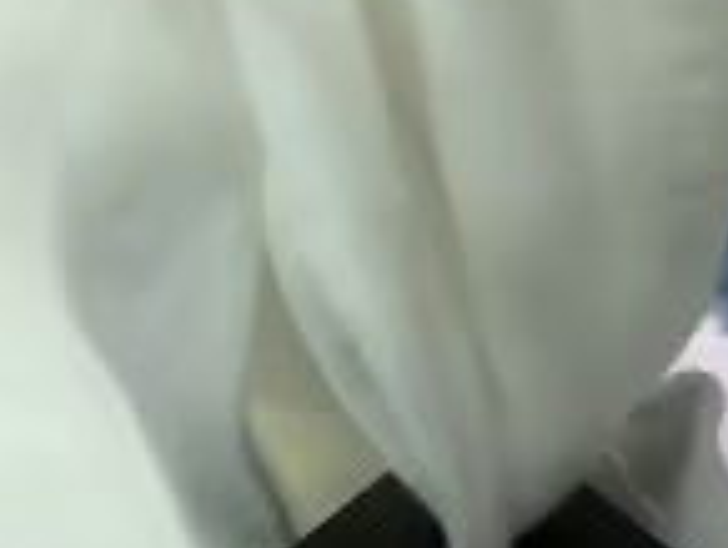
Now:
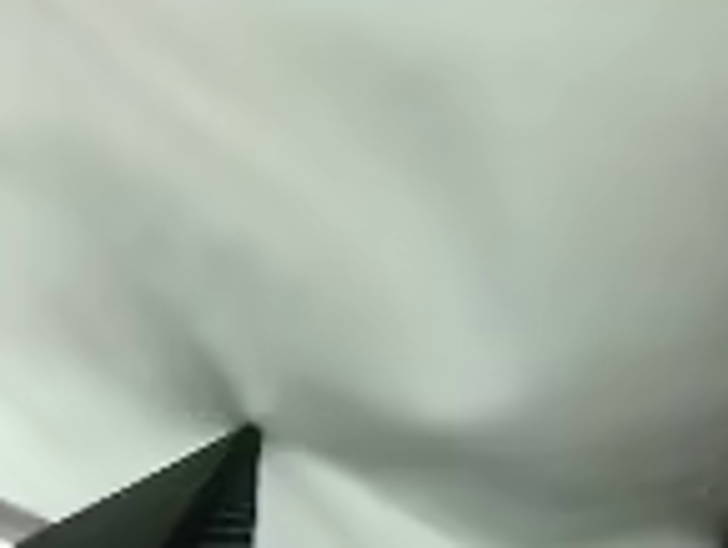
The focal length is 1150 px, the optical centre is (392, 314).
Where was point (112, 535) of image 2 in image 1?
on the gripper
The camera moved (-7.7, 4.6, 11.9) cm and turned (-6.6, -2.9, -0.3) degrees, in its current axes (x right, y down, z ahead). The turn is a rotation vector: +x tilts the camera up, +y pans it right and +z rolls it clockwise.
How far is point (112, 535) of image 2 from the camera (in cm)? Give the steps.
Same point in image 1: it moves with the camera, so can't triangulate
Depth ≈ 13.4 cm
